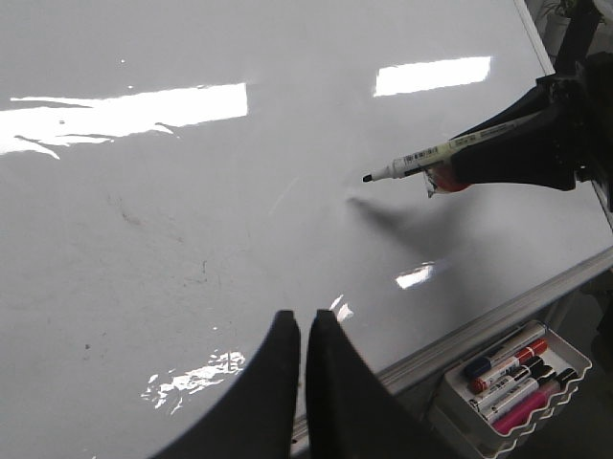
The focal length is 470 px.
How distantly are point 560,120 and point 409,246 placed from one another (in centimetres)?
13.8

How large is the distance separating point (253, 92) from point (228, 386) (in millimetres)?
194

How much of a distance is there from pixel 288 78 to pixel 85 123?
0.15 metres

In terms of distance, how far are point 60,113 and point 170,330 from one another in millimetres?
134

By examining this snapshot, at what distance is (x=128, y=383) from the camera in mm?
246

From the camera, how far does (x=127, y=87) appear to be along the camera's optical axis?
28.6 cm

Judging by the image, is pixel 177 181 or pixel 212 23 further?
pixel 212 23

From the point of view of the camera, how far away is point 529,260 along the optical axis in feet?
1.48

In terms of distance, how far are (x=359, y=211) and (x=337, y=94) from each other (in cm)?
9.7

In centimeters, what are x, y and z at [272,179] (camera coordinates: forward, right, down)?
(32.2, -2.4, -2.1)

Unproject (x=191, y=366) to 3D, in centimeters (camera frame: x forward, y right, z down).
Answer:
(26.4, -6.4, 8.7)

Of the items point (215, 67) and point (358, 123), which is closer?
point (215, 67)

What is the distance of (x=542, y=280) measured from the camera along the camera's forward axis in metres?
0.46

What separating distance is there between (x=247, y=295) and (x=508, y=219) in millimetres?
280

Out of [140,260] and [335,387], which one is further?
[140,260]

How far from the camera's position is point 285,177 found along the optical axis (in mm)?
329

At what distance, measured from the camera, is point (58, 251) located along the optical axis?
24.5cm

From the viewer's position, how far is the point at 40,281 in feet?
0.78

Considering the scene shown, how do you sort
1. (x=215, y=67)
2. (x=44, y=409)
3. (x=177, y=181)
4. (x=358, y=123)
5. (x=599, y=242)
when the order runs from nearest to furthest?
(x=44, y=409) → (x=177, y=181) → (x=215, y=67) → (x=358, y=123) → (x=599, y=242)

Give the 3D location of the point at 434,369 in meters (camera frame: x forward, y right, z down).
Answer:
(0.352, 0.094, 0.118)

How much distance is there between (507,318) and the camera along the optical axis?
414 millimetres

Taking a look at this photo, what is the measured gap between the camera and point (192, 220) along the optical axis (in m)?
0.29

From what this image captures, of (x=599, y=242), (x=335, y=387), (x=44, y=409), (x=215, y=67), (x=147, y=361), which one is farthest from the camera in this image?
(x=599, y=242)
